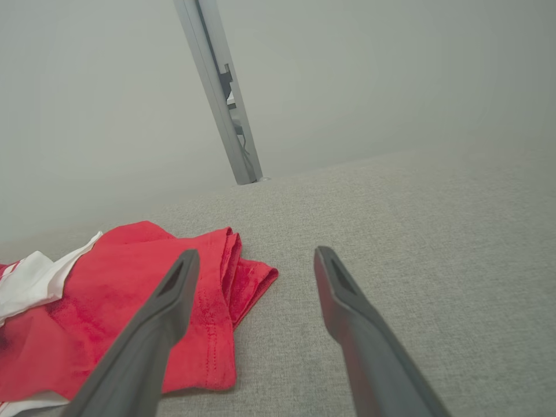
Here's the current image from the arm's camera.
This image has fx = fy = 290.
What's the camera's distance to the spot at (364, 154)?
Answer:
648mm
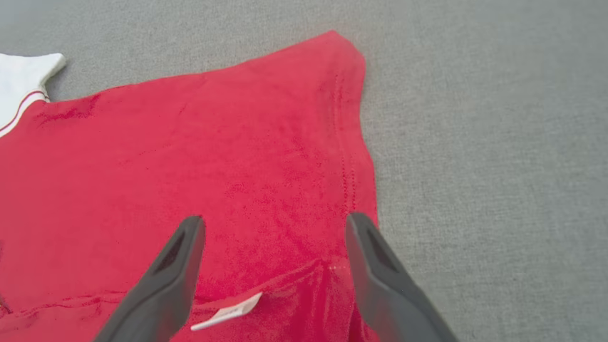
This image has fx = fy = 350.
What's the camera's distance to the spot at (336, 77)?
Answer:
225mm
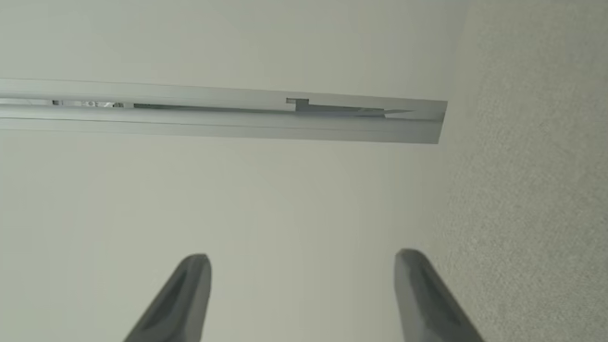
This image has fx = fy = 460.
What's the camera's distance to the spot at (548, 140)?
Answer:
230mm
